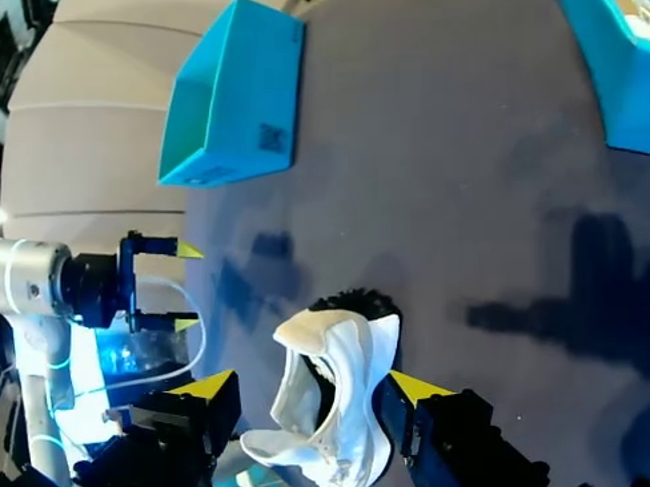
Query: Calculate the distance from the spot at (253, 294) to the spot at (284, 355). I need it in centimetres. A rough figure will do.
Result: 13cm
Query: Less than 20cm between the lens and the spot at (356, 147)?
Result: No
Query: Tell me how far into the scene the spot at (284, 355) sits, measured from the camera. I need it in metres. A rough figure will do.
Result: 0.44m
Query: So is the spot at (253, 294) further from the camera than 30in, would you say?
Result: No
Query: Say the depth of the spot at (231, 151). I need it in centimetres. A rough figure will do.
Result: 35cm
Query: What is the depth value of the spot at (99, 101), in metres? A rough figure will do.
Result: 1.08m
